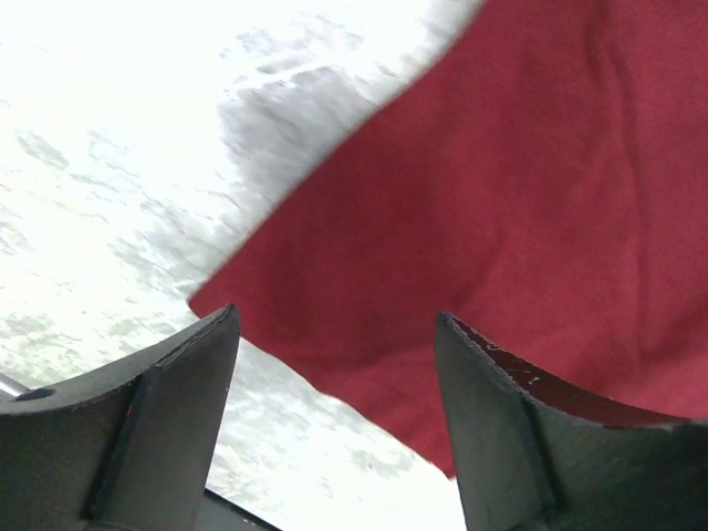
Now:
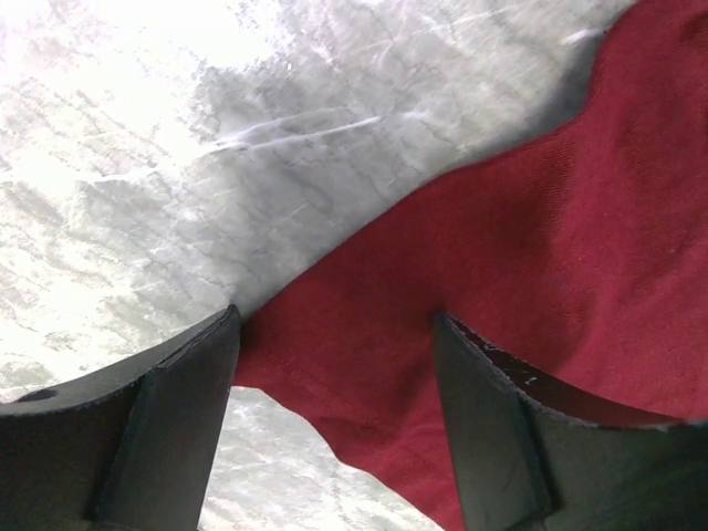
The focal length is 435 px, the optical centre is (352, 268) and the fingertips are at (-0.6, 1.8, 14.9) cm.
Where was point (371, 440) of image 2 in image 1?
[343, 371]
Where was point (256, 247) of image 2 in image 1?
[238, 180]
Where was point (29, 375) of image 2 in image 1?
[32, 325]
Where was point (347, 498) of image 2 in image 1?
[332, 432]
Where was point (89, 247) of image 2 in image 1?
[92, 189]
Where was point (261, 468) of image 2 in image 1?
[251, 406]
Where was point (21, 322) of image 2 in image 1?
[26, 266]
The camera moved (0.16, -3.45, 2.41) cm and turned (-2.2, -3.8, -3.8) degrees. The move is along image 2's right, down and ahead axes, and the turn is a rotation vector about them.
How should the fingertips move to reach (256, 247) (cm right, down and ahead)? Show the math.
Same point in image 1: (238, 180)
Lens distortion: small
Without the rotation = (238, 180) rotated by (2.2, 3.8, 3.8) degrees = (274, 157)
Disparity in y = 157 - 247 = -90 px
Pixels from centre = 157 - 268 = -111 px
Depth = (focal length × move down - pixels from centre × move ahead) / disparity = (435 × (-3.45) - (-111) × 2.41) / (-90) = (-1500.75 - (-267.51)) / (-90) = -1233.24 / (-90) = 13.7 cm
Right of the camera = (x - centre x) × depth / focal length = (256 - 352) × 13.7 / 435 = -3.0 cm
Down from the camera = (y - centre y) × depth / focal length = (247 - 268) × 13.7 / 435 = -0.7 cm
Offset = (right, down, depth) - fingertips = (-3.0, -0.7, 13.7) - (-0.6, 1.8, 14.9) = (-2.4, -2.5, -1.2) cm
Between the fingers? no
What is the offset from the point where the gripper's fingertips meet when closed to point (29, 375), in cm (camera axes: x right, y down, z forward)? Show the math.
Same point in image 1: (32, 325)
Lens distortion: small
Without the rotation = (32, 325) rotated by (2.2, 3.8, 3.8) degrees = (73, 287)
Disparity in y = 287 - 375 = -88 px
Pixels from centre = 287 - 268 = 19 px
Depth = (focal length × move down - pixels from centre × move ahead) / disparity = (435 × (-3.45) - 19 × 2.41) / (-88) = (-1500.75 - 45.79) / (-88) = -1546.54 / (-88) = 17.6 cm
Right of the camera ≈ -13.3 cm
Down from the camera ≈ 4.4 cm
Offset = (right, down, depth) - fingertips = (-13.3, 4.4, 17.6) - (-0.6, 1.8, 14.9) = (-12.7, 2.6, 2.7) cm
Between the fingers? no
